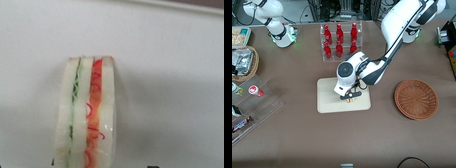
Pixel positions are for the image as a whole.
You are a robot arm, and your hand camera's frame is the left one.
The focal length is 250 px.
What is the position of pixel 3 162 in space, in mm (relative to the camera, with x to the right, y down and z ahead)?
(-131, 94, 283)

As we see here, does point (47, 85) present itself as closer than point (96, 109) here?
No

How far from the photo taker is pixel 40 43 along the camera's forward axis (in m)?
0.25

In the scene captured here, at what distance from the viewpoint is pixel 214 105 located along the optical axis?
10.62 inches

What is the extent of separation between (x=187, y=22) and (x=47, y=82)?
0.16 m

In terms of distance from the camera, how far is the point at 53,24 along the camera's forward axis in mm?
249

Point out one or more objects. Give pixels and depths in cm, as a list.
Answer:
- tray [193, 94]: 26.7 cm

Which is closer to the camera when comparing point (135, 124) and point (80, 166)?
point (80, 166)

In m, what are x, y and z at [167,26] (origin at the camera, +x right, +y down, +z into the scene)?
(0.055, -0.057, 0.251)

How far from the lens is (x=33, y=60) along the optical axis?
257 mm

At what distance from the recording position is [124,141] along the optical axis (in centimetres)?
27.8

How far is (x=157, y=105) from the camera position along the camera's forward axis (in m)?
0.27

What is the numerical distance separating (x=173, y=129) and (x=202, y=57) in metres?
0.08

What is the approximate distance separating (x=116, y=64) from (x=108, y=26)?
0.131 feet

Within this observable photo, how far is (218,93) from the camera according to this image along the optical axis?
26.7 centimetres

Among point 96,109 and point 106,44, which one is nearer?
point 96,109

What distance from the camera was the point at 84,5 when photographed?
0.804 feet

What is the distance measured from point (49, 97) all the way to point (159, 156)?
0.14m
